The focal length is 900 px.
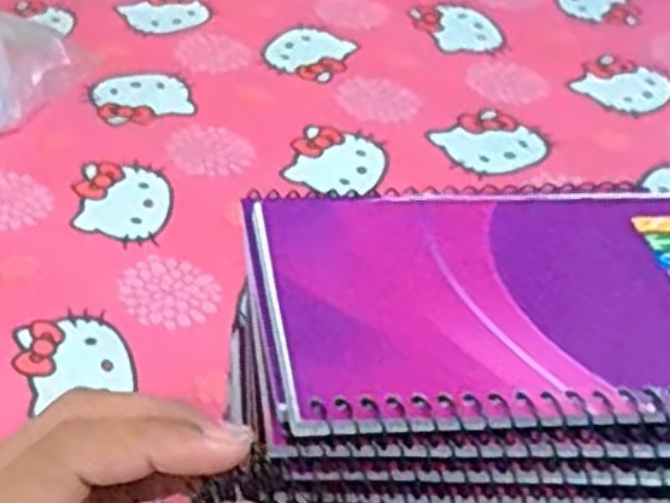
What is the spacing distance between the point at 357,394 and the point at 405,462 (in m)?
0.03

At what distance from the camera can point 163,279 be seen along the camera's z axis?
590mm

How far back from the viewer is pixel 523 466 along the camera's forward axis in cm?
24.9

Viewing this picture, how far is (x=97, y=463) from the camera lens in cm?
20.4

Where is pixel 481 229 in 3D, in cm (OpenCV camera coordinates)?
(4.0, -0.6, 28.4)

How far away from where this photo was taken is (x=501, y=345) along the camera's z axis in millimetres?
250

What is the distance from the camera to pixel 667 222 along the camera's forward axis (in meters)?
0.30

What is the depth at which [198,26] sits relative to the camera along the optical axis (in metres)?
0.83

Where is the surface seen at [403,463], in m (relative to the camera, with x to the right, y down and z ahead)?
(0.016, 0.056, 0.242)

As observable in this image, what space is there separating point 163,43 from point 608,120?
14.58 inches

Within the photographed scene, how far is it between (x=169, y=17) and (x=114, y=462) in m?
0.69

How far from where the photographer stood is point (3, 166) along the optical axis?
64.7cm

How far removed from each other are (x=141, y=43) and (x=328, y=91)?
17.4 centimetres

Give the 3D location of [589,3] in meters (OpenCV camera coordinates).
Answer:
(0.221, -0.227, 0.933)

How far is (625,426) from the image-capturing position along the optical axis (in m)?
0.25

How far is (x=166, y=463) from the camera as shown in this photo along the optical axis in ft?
0.69
